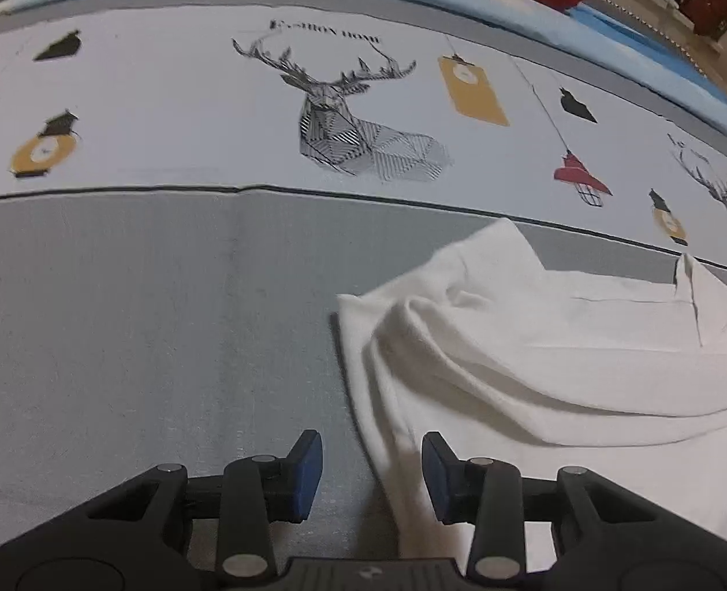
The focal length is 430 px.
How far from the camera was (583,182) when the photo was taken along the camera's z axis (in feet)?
1.24

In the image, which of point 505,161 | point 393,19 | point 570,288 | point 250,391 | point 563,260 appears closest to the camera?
point 250,391

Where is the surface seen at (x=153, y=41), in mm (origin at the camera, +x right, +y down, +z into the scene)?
(-215, -267, 349)

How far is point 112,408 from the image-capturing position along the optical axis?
0.19 meters

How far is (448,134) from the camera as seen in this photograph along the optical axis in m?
0.36

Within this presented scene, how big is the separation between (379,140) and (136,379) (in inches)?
9.76

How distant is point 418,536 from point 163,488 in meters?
0.14

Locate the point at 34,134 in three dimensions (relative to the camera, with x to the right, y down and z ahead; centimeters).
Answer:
(-27.3, -14.2, 26.1)

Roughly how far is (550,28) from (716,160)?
1.318 feet

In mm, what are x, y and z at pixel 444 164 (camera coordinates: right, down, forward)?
(65, -106, 333)

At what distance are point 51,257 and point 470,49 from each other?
50.4 cm

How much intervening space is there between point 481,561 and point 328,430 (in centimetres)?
15.9

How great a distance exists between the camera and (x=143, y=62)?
1.075 feet

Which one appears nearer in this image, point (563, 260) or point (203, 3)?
point (563, 260)

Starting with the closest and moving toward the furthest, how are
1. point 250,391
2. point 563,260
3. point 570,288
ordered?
point 250,391 < point 570,288 < point 563,260

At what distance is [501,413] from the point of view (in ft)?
0.64

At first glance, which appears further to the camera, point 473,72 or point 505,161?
point 473,72

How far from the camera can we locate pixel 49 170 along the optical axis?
0.25m

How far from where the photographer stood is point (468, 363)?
7.76 inches

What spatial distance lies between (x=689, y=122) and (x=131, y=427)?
3.258 ft

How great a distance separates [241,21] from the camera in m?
0.39

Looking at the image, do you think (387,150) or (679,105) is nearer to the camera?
(387,150)

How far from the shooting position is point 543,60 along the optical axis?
0.53 meters
